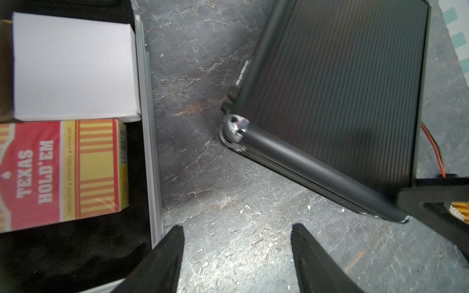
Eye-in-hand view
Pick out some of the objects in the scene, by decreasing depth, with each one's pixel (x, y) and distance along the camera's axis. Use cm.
open black case: [327, 99]; 14.7 cm
white box: [65, 68]; 12.1 cm

